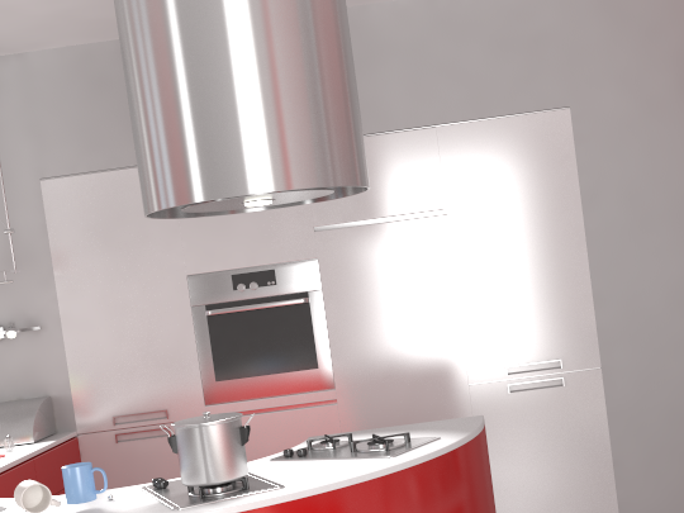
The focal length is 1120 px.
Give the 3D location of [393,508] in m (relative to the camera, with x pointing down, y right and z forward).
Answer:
(0.69, 0.14, 3.03)

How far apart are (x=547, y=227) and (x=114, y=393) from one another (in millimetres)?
2098

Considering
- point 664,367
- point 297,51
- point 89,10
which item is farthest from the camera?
point 664,367

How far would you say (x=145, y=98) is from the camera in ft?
9.98

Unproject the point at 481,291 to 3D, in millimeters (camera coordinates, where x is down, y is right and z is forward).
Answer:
(160, 628, 5024)

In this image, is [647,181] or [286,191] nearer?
[286,191]

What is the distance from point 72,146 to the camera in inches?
203

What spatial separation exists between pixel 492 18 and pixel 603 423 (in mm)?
1872

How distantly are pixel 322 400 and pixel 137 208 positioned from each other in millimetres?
1204

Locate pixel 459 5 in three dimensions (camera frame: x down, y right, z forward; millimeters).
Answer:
(-1105, 520, 5049)

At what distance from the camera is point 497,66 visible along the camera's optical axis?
5032 millimetres

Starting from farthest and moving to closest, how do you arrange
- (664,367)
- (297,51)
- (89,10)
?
(664,367) > (89,10) > (297,51)

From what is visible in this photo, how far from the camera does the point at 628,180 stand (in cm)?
499

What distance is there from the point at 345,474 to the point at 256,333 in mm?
2126

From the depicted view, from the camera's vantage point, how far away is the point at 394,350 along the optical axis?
5.04 metres

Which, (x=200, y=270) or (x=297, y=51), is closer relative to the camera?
(x=297, y=51)

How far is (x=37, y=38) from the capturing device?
4.95 metres

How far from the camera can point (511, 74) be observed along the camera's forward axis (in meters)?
5.03

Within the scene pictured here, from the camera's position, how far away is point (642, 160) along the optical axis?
499 centimetres

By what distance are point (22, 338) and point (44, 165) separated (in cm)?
79

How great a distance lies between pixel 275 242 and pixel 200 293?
410 mm

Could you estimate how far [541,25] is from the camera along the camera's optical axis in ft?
16.5

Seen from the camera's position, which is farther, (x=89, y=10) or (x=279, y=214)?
(x=279, y=214)
